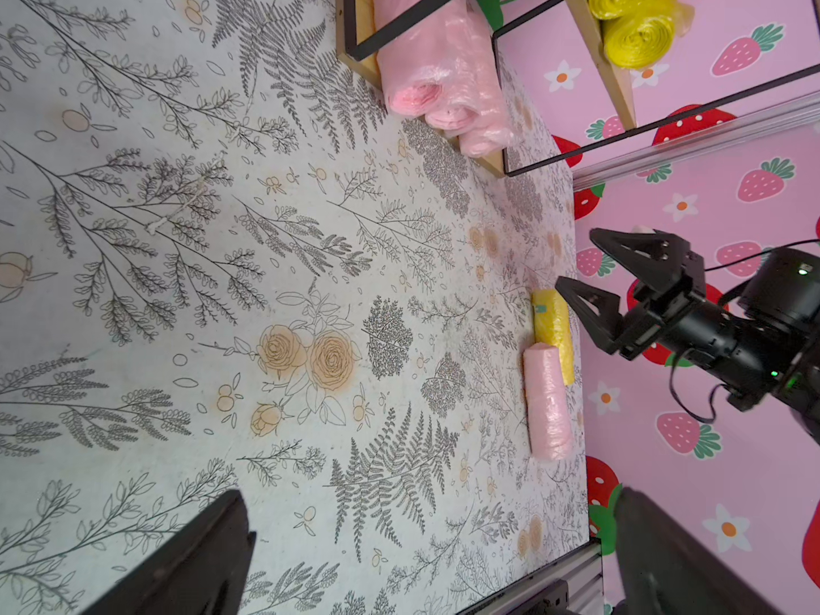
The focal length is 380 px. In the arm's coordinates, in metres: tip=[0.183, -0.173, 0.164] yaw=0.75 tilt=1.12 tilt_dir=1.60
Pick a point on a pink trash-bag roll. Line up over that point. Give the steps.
Pink trash-bag roll: at (416, 58)
Going straight down, the gripper lands at: (178, 456)
Error right in the image ≈ 0.098 m
Error up in the image ≈ 0.265 m
Image right, in the arm's axes = (cos(yaw), sin(yaw)) = (cos(0.75), sin(0.75)) = (0.732, 0.682)
Image up, in the arm's axes = (-sin(yaw), cos(yaw)) = (-0.682, 0.732)
Move = error right × image right + error up × image up = 0.098 × (0.732, 0.682) + 0.265 × (-0.682, 0.732) = (-0.109, 0.261) m
New position = tip + move = (0.183, -0.173) + (-0.109, 0.261) = (0.074, 0.088) m
Distance to move = √((-0.109)² + 0.261²) = 0.283 m
Lined up before the move (within 0.02 m)? 0.283 ≥ 0.02, so no
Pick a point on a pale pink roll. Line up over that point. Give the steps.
Pale pink roll: at (544, 386)
Going straight down, the gripper lands at: (178, 456)
Error right in the image ≈ 0.406 m
Error up in the image ≈ 0.041 m
Image right, in the arm's axes = (cos(yaw), sin(yaw)) = (cos(0.75), sin(0.75)) = (0.732, 0.682)
Image up, in the arm's axes = (-sin(yaw), cos(yaw)) = (-0.682, 0.732)
Move = error right × image right + error up × image up = 0.406 × (0.732, 0.682) + 0.041 × (-0.682, 0.732) = (0.269, 0.307) m
New position = tip + move = (0.183, -0.173) + (0.269, 0.307) = (0.452, 0.134) m
Distance to move = √(0.269² + 0.307²) = 0.408 m
Lined up before the move (within 0.02 m)? 0.408 ≥ 0.02, so no
